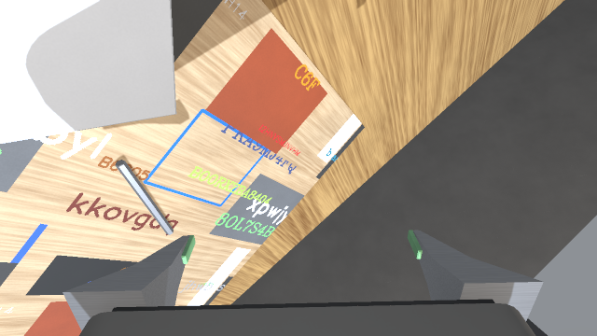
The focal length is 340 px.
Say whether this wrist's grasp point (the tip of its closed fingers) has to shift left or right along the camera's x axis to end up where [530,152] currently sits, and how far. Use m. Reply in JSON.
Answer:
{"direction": "right", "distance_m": 0.330}

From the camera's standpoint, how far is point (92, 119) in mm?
128

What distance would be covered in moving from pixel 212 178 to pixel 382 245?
0.337 m

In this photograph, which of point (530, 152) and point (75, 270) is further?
point (530, 152)

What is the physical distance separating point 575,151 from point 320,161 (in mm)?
401

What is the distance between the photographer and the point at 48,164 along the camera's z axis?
0.505 feet

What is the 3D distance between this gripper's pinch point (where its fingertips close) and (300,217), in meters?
0.168

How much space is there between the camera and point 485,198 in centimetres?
47.2

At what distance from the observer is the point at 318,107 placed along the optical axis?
0.243 metres

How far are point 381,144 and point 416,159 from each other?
226 mm

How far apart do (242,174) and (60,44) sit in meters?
0.141

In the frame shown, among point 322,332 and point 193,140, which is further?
point 193,140

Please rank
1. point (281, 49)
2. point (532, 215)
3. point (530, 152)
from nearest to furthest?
point (281, 49)
point (532, 215)
point (530, 152)

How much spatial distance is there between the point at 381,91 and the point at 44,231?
246 mm

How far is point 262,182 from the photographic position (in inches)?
10.09

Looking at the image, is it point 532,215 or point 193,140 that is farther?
point 532,215

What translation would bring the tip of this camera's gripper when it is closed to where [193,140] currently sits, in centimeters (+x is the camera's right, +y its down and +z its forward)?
(-6.2, -4.8, 3.5)

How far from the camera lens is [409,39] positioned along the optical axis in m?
0.260

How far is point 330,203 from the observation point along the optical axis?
0.347 metres

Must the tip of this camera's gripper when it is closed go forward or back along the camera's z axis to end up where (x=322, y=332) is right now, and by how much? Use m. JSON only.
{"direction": "back", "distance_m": 0.063}

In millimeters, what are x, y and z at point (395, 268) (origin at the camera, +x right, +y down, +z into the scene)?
(134, 139, 467)

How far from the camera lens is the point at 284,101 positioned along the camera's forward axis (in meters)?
0.219

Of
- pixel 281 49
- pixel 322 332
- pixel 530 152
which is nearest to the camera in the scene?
pixel 322 332

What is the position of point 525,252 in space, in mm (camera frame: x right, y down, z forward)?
(287, 106, 425)

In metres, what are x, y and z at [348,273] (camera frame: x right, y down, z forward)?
(0.072, 0.152, 0.484)

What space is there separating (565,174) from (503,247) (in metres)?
0.135

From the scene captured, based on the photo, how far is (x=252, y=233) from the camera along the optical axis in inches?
11.44
